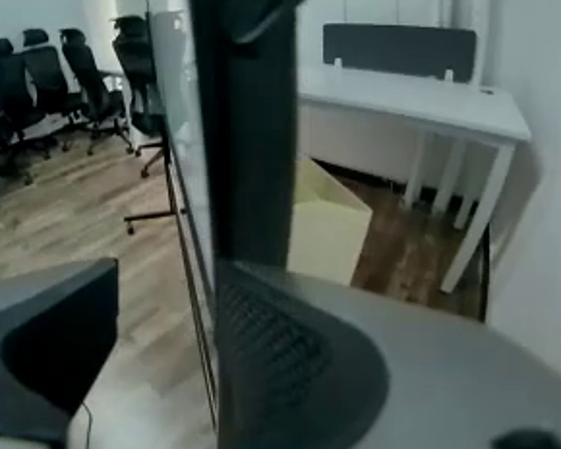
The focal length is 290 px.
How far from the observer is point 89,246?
139.6cm

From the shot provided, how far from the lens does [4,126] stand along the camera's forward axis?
1.38m

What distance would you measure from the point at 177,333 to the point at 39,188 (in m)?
1.61

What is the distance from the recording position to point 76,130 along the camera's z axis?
2.44m

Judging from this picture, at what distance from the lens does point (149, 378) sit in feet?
3.21

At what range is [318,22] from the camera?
5.111ft

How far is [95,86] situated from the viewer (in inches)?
70.31

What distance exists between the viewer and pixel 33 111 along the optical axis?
6.063ft

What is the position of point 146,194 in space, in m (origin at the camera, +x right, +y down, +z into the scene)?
(-0.878, -0.167, 1.826)

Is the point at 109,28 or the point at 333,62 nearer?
the point at 333,62

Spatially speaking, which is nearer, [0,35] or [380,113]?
[380,113]

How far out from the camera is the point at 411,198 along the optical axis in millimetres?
1891

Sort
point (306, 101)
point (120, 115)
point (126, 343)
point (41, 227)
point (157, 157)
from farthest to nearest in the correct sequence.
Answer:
point (120, 115) → point (157, 157) → point (41, 227) → point (306, 101) → point (126, 343)

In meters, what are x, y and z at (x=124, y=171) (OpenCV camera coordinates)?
(-1.175, -0.364, 2.016)

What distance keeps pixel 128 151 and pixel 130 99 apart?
0.53 m

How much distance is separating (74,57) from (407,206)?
257.4 cm

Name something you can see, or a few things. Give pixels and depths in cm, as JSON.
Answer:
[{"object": "white desk", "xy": [418, 111], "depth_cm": 106.7}]

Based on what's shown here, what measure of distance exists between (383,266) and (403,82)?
867 mm
